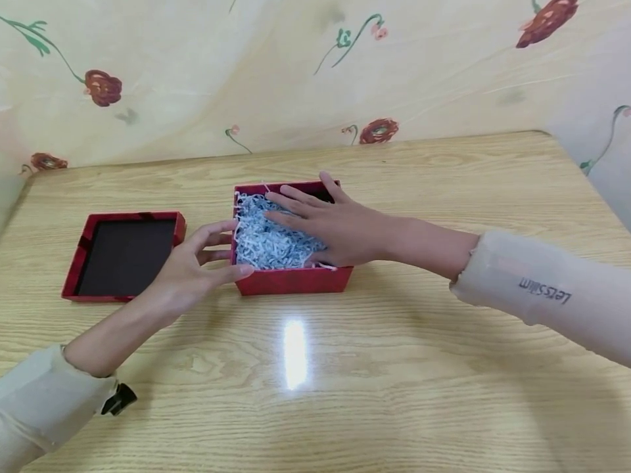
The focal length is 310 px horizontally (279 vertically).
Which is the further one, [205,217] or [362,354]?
[205,217]

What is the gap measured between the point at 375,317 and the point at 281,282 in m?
0.139

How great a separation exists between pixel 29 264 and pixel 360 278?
531 millimetres

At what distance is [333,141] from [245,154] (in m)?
0.171

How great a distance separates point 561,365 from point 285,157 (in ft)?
1.688

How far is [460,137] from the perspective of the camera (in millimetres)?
622

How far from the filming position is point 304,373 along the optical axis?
0.390 meters

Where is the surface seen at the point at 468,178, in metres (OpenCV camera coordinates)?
(0.255, -0.110, 0.572)

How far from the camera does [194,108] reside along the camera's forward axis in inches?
18.64

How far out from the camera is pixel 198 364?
0.388 m

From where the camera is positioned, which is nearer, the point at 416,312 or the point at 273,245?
the point at 273,245

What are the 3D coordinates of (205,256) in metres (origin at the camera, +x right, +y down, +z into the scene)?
(-0.143, 0.030, 0.391)

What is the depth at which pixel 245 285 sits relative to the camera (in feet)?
1.306

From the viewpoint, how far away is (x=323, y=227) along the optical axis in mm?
352

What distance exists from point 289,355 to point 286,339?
2.3 centimetres

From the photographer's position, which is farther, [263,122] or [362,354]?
[263,122]

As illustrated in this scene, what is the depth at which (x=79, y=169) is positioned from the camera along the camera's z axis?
574 mm

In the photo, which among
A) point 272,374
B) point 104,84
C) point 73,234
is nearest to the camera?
point 272,374

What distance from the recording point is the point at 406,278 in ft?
1.536

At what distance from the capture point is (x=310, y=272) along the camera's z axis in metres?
0.377

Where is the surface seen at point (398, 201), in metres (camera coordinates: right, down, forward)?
(0.135, -0.065, 0.541)

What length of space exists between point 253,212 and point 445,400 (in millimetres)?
345

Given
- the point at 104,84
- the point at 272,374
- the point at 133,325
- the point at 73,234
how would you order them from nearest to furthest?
the point at 133,325 → the point at 272,374 → the point at 104,84 → the point at 73,234
